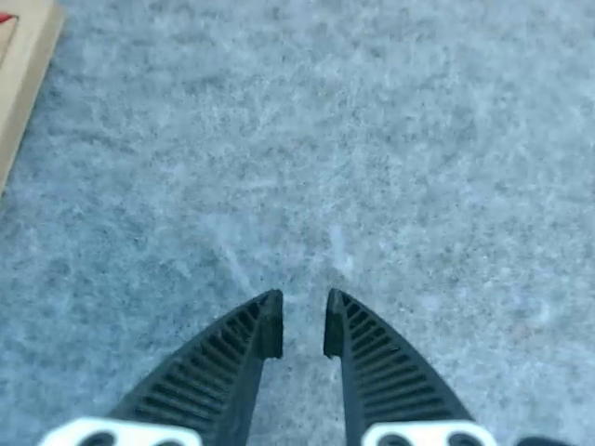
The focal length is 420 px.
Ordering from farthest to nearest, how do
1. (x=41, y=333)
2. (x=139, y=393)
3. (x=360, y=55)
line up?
(x=360, y=55) → (x=41, y=333) → (x=139, y=393)

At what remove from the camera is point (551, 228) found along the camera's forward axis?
0.15m

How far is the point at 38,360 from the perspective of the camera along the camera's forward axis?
137 mm

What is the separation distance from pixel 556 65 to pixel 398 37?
6.3 cm

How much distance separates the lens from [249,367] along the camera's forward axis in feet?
0.32

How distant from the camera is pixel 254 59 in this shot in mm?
162

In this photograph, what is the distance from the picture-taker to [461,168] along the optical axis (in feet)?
0.51

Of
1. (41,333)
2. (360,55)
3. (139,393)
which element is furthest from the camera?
(360,55)

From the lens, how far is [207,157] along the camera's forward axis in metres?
0.15

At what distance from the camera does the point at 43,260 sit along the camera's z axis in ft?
0.47

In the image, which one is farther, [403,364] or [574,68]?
[574,68]

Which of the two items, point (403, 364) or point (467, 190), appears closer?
point (403, 364)

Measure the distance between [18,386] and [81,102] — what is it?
0.10 meters

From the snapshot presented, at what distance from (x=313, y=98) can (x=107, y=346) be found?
0.11 m

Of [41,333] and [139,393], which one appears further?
[41,333]

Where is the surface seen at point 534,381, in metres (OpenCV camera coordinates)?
(0.076, 0.053, 0.141)

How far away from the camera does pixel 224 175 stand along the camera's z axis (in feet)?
0.50

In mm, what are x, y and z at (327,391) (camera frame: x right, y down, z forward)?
(6, 55, 138)

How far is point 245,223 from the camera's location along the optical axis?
0.15 metres

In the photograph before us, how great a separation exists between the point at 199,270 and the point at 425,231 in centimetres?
8.1

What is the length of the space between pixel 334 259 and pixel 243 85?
7.5 cm

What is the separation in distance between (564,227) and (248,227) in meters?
0.11

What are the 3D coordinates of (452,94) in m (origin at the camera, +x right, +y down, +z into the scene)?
(0.055, -0.050, 0.162)
